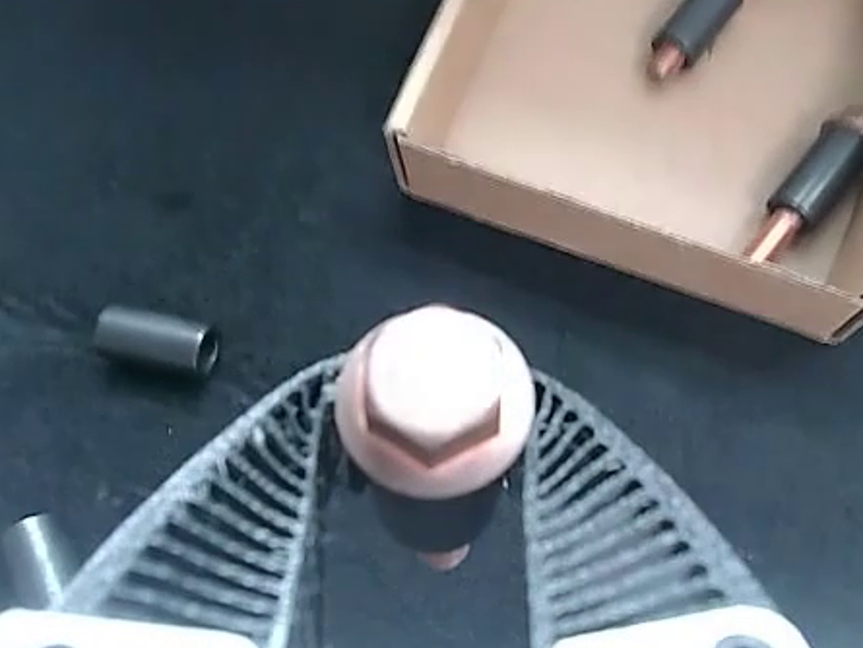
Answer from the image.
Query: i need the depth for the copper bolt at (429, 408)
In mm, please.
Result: Somewhere near 106mm.
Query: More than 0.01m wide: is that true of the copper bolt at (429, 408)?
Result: Yes.
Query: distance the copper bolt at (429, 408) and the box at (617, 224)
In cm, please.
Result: They're about 16.0cm apart.
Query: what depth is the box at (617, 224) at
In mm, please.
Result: It's roughly 256mm from the lens.
